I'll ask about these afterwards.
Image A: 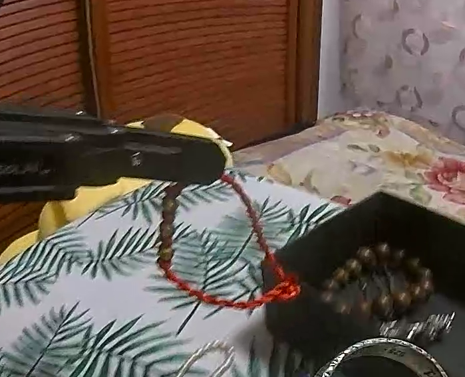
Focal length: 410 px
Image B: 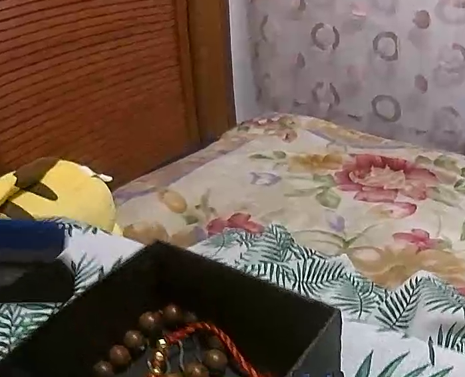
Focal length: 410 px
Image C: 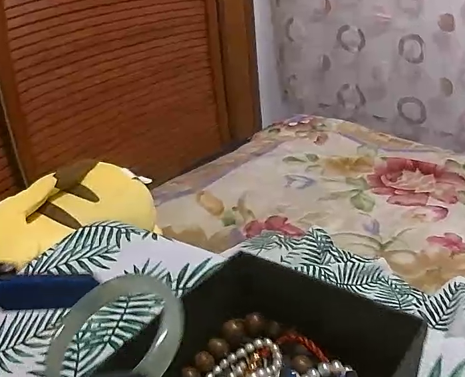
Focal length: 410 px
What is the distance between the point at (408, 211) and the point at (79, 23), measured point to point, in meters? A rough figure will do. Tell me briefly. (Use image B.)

Just about 0.95 m.

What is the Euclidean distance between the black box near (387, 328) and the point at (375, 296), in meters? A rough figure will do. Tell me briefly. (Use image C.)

Straight line: 0.49 m.

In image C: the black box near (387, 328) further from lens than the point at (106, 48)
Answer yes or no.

No.

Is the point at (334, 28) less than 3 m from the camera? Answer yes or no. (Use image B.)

Yes.

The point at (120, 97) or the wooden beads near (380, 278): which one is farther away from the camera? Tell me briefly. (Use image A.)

Probably the point at (120, 97).

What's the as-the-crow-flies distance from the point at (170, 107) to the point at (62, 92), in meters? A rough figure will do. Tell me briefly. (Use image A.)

About 0.30 m apart.

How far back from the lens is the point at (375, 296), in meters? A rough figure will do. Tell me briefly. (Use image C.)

Close to 0.64 m.

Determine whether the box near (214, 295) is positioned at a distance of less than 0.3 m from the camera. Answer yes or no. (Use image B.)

Yes.

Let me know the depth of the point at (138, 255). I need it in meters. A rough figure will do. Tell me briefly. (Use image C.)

It's roughly 0.38 m from the lens.

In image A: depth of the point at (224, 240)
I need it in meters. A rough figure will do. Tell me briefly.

That's 0.36 m.

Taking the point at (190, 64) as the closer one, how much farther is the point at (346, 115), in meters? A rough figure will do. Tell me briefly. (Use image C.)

0.89 m behind.

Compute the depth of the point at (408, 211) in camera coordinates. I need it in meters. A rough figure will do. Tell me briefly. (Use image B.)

It's 0.88 m away.

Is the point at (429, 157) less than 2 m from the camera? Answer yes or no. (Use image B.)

Yes.

